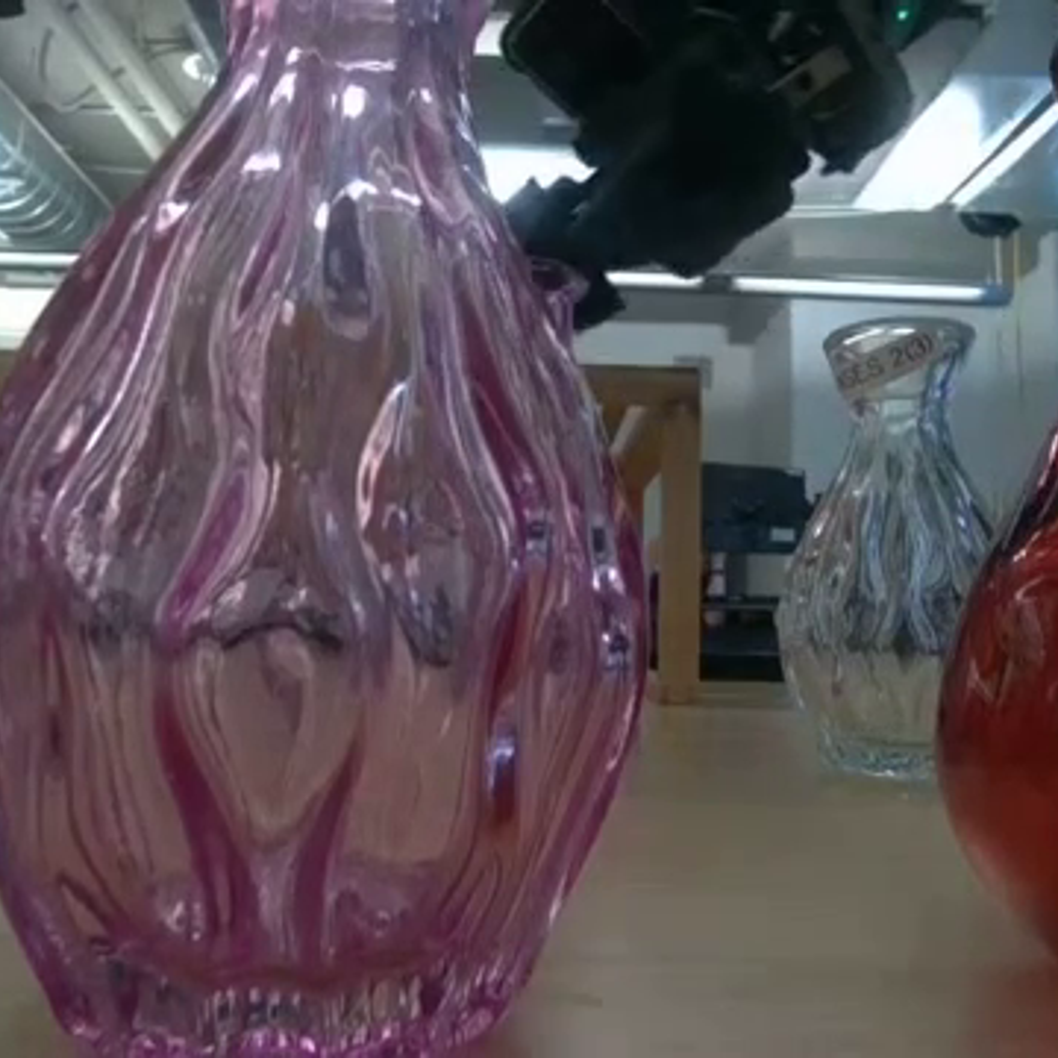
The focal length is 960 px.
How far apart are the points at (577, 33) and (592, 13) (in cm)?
1.0
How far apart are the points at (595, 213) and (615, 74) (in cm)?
9.2
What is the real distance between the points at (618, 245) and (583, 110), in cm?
10.3
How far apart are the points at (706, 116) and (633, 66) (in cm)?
5.8
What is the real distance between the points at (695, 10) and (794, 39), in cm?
5.2
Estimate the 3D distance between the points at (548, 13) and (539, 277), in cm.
9.1
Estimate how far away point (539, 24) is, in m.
0.338
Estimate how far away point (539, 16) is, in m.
0.335
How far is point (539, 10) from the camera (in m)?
0.334
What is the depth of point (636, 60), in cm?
33.7
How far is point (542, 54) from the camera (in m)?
0.347
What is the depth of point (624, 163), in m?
0.290
